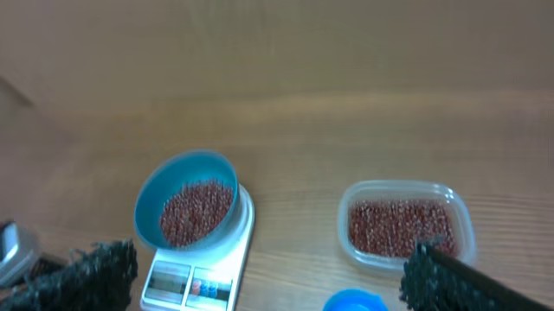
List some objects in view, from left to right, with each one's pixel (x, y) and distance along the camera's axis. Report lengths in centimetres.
1. red beans: [192, 213]; 45.8 cm
2. teal bowl: [194, 166]; 48.9 cm
3. white kitchen scale: [208, 278]; 42.8 cm
4. red beans: [386, 228]; 39.6 cm
5. clear plastic container: [457, 212]; 36.2 cm

